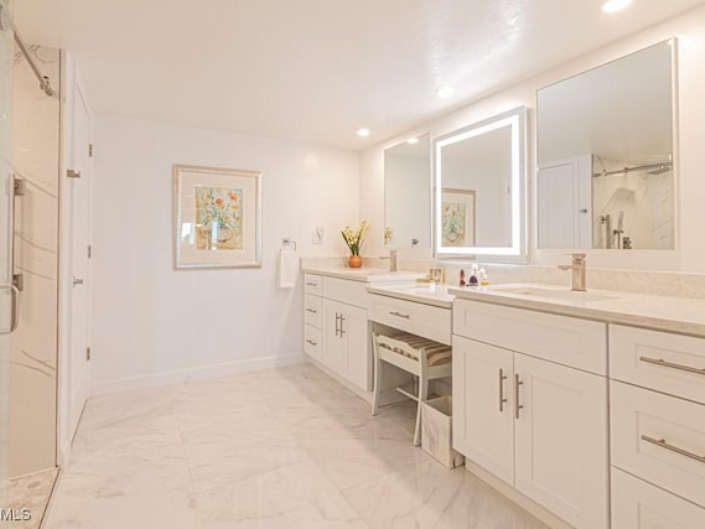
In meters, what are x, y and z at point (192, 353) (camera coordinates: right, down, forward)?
(-1.34, 0.75, 3.21)

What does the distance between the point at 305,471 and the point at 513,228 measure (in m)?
1.81

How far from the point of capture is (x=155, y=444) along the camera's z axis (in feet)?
7.11

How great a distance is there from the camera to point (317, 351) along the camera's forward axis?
334 cm

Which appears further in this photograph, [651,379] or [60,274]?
[60,274]

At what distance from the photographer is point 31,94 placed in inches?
71.9

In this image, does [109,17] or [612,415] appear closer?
[612,415]

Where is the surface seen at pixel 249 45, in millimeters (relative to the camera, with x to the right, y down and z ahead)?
(-514, -1091, 1913)

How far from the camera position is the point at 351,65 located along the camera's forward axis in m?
2.13

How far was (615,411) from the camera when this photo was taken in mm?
1273

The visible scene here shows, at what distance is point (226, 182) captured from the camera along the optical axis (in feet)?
10.8

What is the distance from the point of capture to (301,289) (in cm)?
367

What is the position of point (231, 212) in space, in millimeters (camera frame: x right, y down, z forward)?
(-1051, -449, 3314)

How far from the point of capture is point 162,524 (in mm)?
1533

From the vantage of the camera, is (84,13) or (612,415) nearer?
(612,415)

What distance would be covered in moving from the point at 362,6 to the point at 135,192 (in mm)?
2219

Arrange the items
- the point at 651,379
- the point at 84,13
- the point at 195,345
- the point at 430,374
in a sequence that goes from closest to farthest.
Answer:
the point at 651,379, the point at 84,13, the point at 430,374, the point at 195,345

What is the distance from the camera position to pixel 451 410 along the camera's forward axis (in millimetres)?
2045

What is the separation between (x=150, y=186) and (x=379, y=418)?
2.44m

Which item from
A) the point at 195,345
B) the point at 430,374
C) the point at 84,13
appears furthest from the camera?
the point at 195,345

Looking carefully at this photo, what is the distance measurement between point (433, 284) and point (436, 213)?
57cm

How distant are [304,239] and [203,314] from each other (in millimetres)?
1118

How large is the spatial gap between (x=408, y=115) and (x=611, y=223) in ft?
5.22
